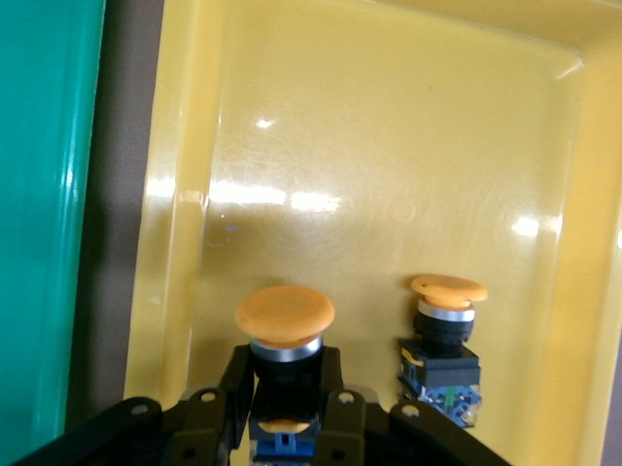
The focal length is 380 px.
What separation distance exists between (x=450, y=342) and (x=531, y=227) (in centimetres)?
9.5

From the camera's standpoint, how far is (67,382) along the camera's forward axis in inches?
6.55

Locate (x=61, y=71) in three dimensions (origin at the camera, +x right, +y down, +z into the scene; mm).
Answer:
(-120, -78, 177)

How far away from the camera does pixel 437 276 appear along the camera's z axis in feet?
0.714

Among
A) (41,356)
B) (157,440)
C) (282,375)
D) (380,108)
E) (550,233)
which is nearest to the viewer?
(157,440)

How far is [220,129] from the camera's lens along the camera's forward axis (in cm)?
19.1

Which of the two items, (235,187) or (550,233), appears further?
(550,233)

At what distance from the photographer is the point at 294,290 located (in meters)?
0.162

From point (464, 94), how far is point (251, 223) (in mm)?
143

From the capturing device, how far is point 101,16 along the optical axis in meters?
0.160

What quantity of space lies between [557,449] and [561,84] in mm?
225

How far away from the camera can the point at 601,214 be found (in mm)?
219

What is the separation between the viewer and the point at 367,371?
0.216 meters

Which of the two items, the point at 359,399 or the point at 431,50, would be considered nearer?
the point at 359,399

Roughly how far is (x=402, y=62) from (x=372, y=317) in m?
0.145

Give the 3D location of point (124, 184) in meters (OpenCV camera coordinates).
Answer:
(-0.093, -0.024, 0.184)

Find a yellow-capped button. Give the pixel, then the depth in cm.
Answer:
(286, 315), 14.1 cm

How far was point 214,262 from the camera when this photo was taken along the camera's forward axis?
195 mm
